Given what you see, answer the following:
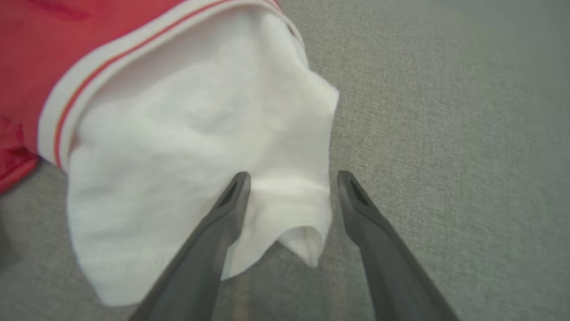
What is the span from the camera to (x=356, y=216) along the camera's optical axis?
79 mm

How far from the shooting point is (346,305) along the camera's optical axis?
0.294 feet

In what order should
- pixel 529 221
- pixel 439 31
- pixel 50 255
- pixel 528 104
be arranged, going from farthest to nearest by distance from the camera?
pixel 439 31, pixel 528 104, pixel 529 221, pixel 50 255

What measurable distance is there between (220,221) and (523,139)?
0.652 ft

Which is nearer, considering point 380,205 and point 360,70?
point 380,205

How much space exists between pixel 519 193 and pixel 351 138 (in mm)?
107

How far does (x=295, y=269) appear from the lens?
9.2 centimetres

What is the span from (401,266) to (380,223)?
0.051 feet

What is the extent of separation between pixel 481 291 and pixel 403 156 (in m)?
0.073

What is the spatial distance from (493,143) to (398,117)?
0.067 meters

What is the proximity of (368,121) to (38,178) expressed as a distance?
166 millimetres

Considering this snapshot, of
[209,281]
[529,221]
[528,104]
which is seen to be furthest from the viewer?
[528,104]

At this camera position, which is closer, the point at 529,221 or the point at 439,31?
the point at 529,221

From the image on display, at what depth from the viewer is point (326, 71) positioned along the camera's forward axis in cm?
13.8

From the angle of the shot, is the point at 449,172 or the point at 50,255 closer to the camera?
the point at 50,255

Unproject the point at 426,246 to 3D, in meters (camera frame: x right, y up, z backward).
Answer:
(0.068, -0.042, -0.103)

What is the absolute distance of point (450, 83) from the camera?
0.501ft

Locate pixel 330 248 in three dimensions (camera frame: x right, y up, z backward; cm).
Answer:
(2.0, -3.9, -9.7)

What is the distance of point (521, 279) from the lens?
10.3 centimetres

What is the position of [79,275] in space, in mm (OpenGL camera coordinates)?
(-81, -46, -82)

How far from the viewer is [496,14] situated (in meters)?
0.221

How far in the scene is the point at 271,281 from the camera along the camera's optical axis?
3.52 inches

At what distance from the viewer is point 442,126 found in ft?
0.440
